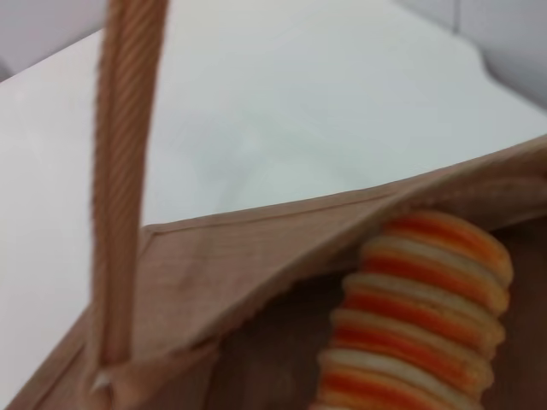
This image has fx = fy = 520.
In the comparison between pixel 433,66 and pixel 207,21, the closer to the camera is pixel 433,66.
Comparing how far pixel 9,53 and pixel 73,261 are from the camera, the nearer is pixel 73,261.
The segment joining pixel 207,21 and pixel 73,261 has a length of 0.363 meters.
